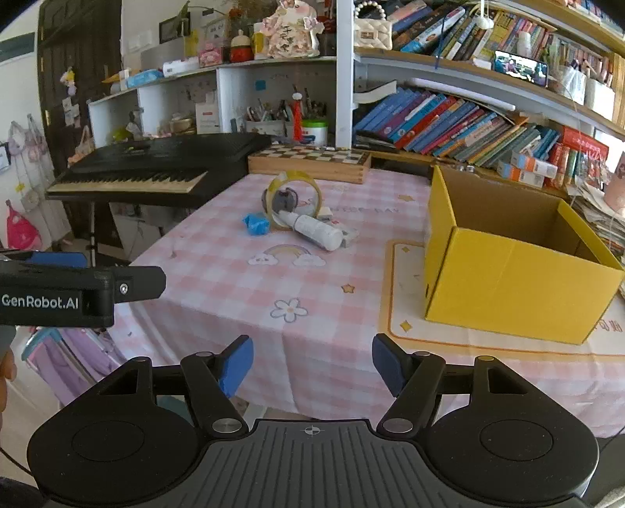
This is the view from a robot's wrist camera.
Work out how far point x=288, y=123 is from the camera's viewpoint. 88.4cm
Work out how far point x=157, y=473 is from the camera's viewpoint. 3.8cm
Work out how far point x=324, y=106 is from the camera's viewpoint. 87.9cm
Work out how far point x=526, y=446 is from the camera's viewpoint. 4.0cm
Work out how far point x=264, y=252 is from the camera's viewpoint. 40.2cm
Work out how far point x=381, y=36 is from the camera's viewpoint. 53.2cm
